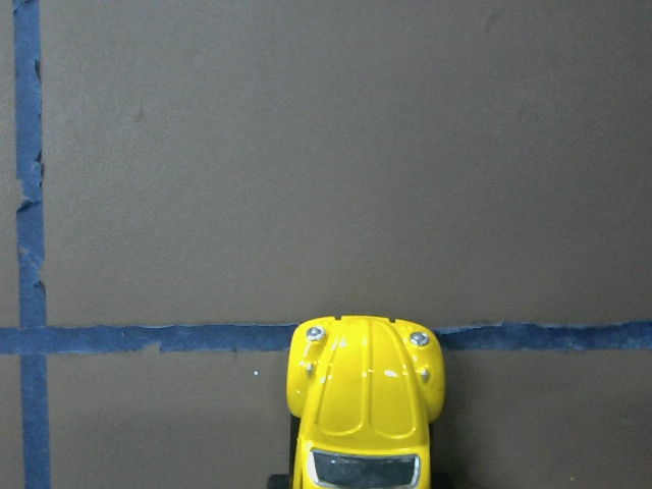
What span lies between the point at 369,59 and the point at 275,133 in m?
0.041

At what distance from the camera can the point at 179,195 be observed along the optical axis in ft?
0.549

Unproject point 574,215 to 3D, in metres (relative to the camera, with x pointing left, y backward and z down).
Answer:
(-0.083, -0.158, -0.010)

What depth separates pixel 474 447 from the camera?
0.160m

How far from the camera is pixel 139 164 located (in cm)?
16.8

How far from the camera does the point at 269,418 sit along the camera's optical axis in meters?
0.165

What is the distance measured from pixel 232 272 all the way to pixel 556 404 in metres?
0.119

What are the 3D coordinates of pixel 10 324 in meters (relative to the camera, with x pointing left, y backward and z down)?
(0.114, -0.171, 0.028)

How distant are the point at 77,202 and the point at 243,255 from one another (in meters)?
0.063

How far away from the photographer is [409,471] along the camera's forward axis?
0.117 meters

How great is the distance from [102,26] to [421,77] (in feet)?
0.378

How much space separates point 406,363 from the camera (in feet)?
0.430

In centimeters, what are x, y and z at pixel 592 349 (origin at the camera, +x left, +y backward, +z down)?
(-8.9, -15.8, 3.5)

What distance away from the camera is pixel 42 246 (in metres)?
0.171

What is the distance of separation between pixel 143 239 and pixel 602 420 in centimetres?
16.9

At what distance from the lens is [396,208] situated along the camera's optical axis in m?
0.162

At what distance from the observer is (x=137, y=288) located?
0.552ft
